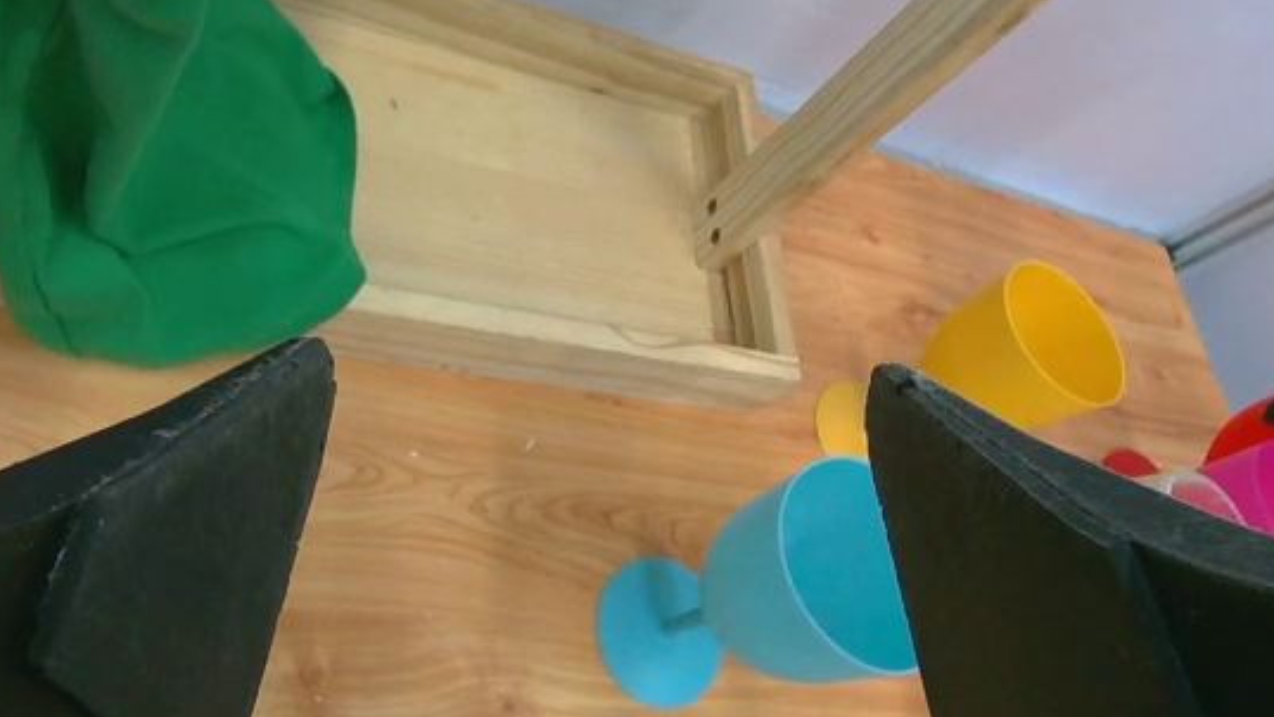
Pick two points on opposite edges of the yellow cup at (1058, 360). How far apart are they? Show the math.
Real size: about 9.1 cm
Edge pixels: (963, 305), (1118, 396)
Apparent size = sqrt((1118 - 963)^2 + (396 - 305)^2) = 180 px
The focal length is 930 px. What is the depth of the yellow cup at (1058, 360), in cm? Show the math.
Depth = focal length * real size / apparent size = 930 * 9.1 / 180 = 47.0 cm
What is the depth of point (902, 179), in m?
0.769
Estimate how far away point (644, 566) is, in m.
0.492
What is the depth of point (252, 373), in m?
0.125
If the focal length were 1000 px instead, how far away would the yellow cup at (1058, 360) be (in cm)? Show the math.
Depth = focal length * real size / apparent size = 1000 * 9.1 / 180 = 50.6 cm
